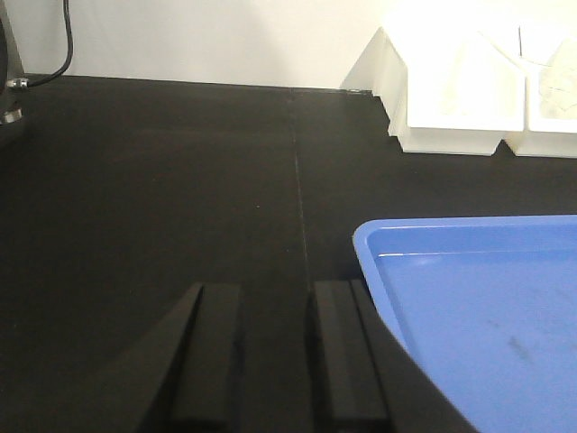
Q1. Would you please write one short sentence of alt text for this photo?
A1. A robot gripper hovers over a black surface with a blue tray and white containers on the right.

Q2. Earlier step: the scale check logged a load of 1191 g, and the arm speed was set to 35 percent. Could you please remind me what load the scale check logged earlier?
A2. The scale check logged a load of 1191 g.

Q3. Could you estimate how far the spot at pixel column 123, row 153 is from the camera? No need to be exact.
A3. 586 millimeters

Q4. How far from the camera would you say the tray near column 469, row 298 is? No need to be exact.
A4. 421 millimeters

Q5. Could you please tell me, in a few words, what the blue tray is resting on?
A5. On the black surface

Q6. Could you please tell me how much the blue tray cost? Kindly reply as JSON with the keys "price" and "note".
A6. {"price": null, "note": "The price can't be told from the photo."}

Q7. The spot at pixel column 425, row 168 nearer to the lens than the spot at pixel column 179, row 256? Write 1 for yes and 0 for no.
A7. 0

